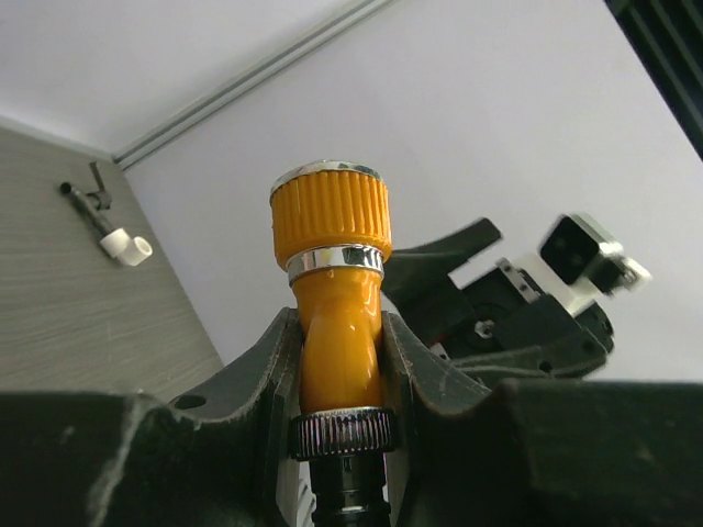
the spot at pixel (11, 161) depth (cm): 55.6
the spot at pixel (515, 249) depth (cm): 77.2
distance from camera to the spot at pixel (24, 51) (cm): 53.7
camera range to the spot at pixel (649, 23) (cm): 225.5
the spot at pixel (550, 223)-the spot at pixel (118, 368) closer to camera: spot at pixel (118, 368)
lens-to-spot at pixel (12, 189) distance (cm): 53.3
